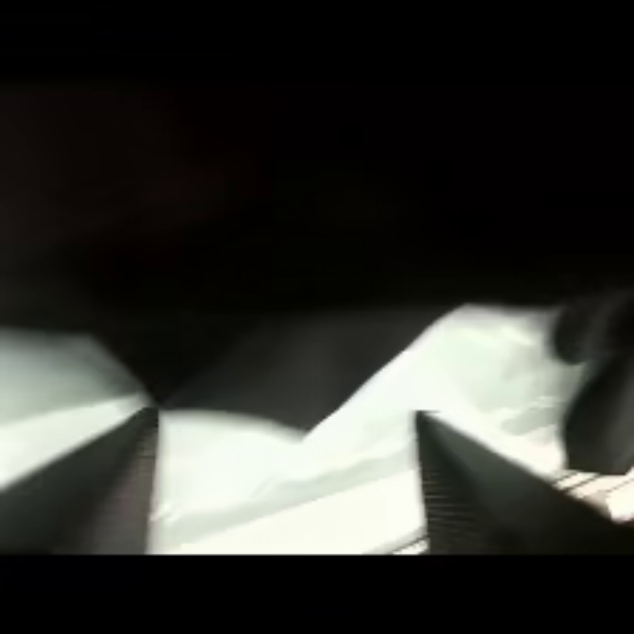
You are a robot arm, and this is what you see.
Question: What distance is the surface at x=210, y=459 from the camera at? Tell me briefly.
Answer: I'd say 0.203 m.

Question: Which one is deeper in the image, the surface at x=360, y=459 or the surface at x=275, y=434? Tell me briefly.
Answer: The surface at x=360, y=459 is farther.

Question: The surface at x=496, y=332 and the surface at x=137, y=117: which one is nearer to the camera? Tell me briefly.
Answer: The surface at x=137, y=117 sits closer.

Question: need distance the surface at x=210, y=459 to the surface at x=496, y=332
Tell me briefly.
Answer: Roughly 0.117 m in a straight line.

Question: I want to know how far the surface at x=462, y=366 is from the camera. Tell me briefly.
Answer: It's 0.251 m away.

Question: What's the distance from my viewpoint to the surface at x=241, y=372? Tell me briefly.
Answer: Depth: 0.188 m.

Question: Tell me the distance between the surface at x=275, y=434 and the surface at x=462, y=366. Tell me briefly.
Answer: About 0.080 m apart.

